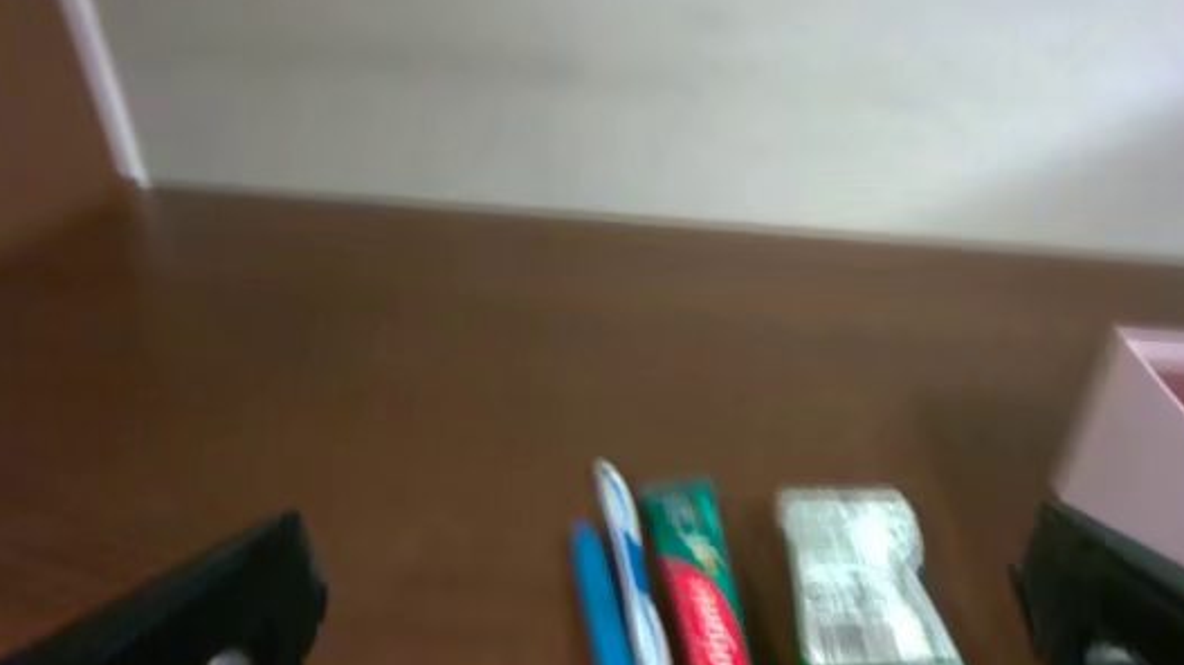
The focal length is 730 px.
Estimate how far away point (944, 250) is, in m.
0.609
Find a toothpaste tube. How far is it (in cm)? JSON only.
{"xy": [681, 502], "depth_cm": 32.9}
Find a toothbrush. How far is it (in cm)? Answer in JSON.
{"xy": [616, 499], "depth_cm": 33.1}
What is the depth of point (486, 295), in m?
0.514
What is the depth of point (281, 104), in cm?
63.3
